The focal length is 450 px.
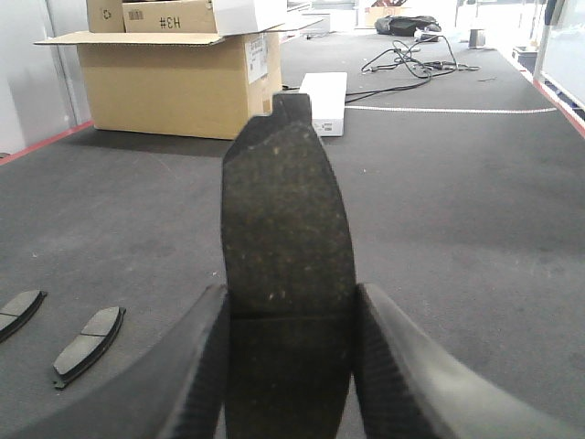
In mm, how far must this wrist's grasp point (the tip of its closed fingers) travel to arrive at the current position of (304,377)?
24

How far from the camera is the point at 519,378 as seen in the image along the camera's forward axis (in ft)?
1.426

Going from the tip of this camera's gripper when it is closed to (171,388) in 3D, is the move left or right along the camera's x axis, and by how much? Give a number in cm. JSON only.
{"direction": "left", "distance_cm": 1.9}

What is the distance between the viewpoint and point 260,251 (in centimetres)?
12.8

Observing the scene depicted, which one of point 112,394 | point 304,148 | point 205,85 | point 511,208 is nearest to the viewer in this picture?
point 112,394

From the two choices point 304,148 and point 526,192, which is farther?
point 526,192

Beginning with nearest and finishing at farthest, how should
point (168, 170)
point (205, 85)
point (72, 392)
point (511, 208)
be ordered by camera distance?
point (72, 392) → point (511, 208) → point (168, 170) → point (205, 85)

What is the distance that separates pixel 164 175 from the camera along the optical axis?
0.939 m

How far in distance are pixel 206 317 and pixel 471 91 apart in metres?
1.559

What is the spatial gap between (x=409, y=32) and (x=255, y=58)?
2148 millimetres

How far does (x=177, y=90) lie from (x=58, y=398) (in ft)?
2.657

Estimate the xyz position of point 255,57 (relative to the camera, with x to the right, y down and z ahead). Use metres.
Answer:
(-0.084, -0.351, 1.071)

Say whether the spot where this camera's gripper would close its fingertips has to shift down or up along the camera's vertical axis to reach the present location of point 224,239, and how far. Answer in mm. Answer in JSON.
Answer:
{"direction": "up", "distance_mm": 20}

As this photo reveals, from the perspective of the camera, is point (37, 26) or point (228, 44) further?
point (37, 26)

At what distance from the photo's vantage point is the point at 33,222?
0.769 metres

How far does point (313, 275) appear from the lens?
128 mm

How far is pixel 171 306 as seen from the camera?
55.3 centimetres

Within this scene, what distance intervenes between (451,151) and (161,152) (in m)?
0.662

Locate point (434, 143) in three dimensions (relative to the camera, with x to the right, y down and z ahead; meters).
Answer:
(0.333, -0.145, 1.049)

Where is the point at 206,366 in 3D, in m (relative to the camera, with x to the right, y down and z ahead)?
(-0.016, 0.031, 0.088)

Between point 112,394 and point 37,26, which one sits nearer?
point 112,394

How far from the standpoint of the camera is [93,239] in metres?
0.709

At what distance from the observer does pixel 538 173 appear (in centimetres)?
86.7

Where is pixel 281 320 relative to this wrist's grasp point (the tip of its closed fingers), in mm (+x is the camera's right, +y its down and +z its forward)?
(-3, 3, 9)

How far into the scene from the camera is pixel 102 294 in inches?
22.86

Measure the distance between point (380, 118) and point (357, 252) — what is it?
700mm

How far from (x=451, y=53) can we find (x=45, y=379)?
2.144 m
